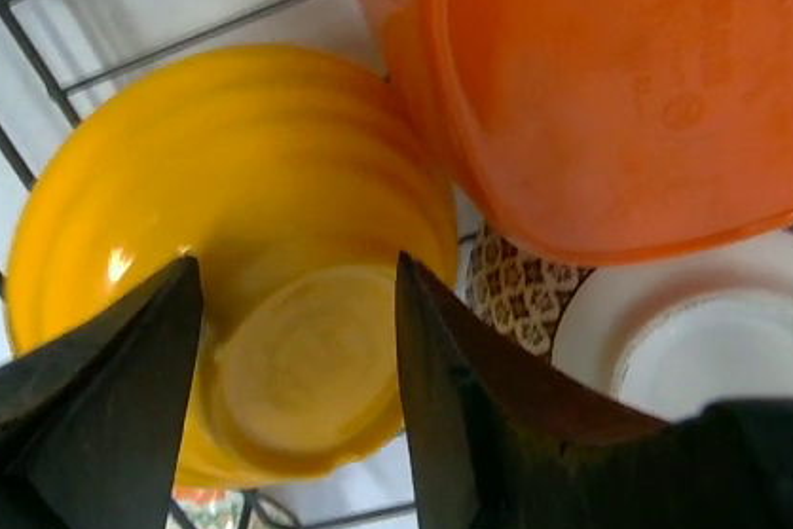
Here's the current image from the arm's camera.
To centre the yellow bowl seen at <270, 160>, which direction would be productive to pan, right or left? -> Left.
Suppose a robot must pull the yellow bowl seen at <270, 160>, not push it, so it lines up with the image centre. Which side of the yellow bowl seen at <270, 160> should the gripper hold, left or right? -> Right.
